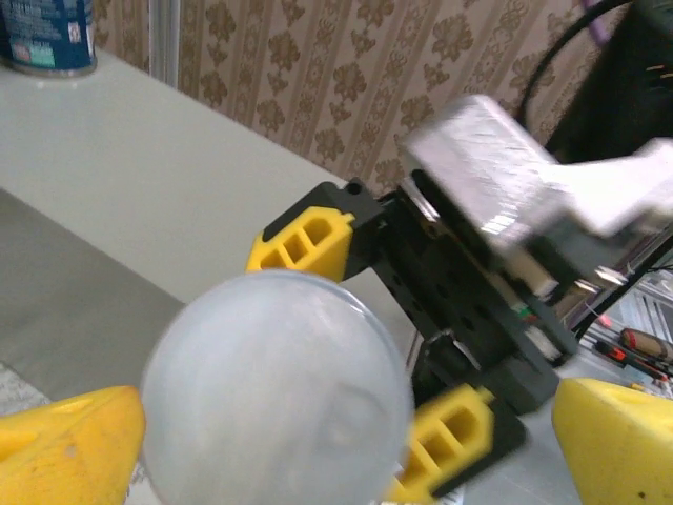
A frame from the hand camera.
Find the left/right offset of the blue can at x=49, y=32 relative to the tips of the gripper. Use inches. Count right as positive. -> -10.1
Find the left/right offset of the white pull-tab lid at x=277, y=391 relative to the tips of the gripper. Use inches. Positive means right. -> -0.7
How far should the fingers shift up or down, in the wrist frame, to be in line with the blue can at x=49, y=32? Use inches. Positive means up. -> +3.6
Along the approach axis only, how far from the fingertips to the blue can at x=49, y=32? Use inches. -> 13.0
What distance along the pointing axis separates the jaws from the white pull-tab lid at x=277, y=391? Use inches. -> 0.5
